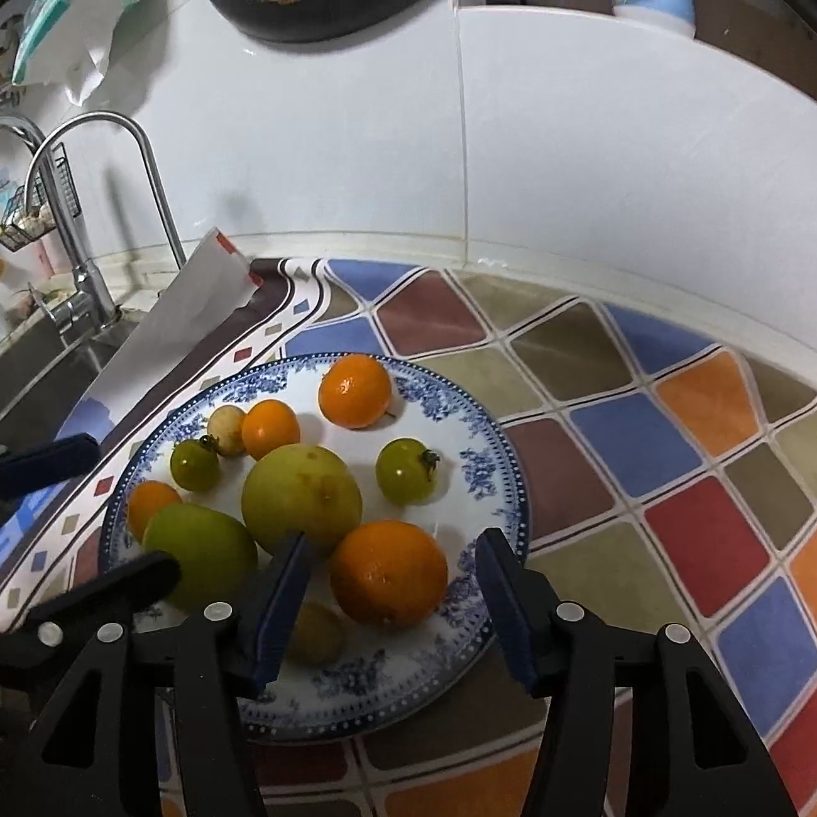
Robot gripper fingers open to 2 centimeters: is the orange at column 389, row 569 too wide to fit between them? Reply YES or NO. YES
What should the robot do to move the blue-and-white plate at column 386, row 676 to where the orange at column 389, row 569 is? Give the distances along the camera's left/right, up/down and forward/back. 0.1 centimeters right, 4.2 centimeters up, 0.2 centimeters forward
